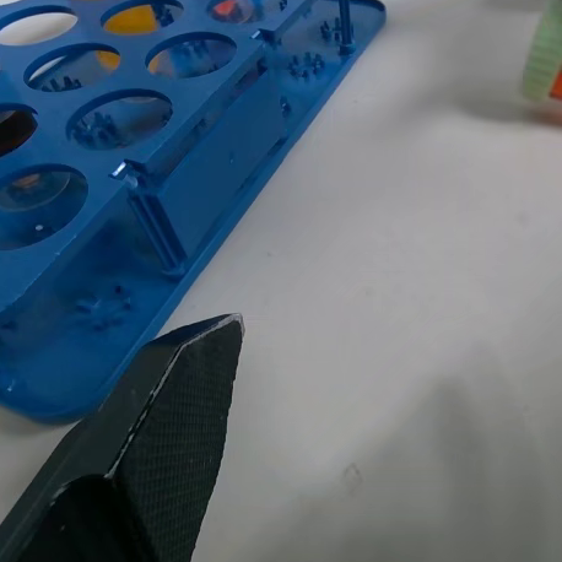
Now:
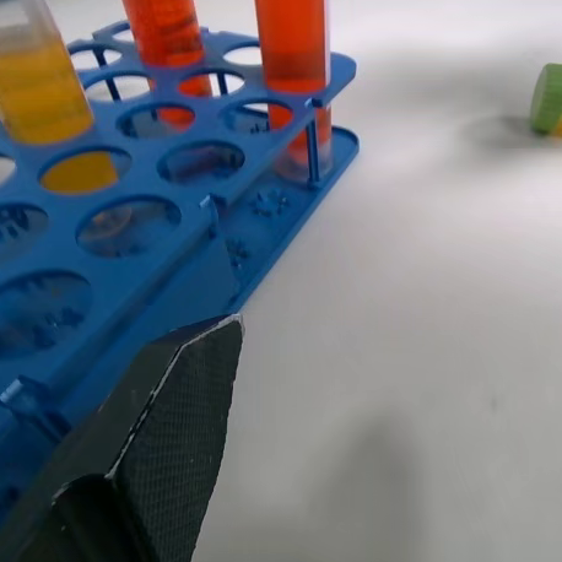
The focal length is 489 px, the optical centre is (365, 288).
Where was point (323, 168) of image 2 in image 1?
[353, 32]
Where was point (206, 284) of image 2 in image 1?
[260, 116]
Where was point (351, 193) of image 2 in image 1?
[381, 56]
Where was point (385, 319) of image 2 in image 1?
[419, 157]
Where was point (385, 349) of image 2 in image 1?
[420, 180]
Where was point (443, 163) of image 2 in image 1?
[468, 27]
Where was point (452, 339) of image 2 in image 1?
[480, 171]
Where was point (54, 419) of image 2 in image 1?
[152, 199]
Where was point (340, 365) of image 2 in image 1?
[380, 193]
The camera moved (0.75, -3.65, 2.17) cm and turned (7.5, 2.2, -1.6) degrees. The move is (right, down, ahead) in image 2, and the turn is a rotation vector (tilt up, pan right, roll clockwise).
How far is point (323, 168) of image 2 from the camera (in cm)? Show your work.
Match in image 1: (353, 32)
Lens distortion: small
With the camera's turn undone = (353, 32) rotated by (-7.5, -2.2, 1.6) degrees = (341, 108)
Shift in y = 108 − 168 = -60 px
Pixels from centre = 108 − 288 = -180 px
Depth = (focal length × move down − pixels from centre × move ahead) / shift = (489 × (-3.65) − (-180) × 2.17) / (-60) = (-1784.85 − (-390.6)) / (-60) = -1394.25 / (-60) = 23.2 cm
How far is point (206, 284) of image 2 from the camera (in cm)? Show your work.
Match in image 1: (260, 116)
Lens distortion: small
With the camera's turn undone = (260, 116) rotated by (-7.5, -2.2, 1.6) degrees = (248, 181)
Shift in y = 181 − 284 = -103 px
Pixels from centre = 181 − 288 = -107 px
Depth = (focal length × move down − pixels from centre × move ahead) / shift = (489 × (-3.65) − (-107) × 2.17) / (-103) = (-1784.85 − (-232.19)) / (-103) = -1552.66 / (-103) = 15.1 cm
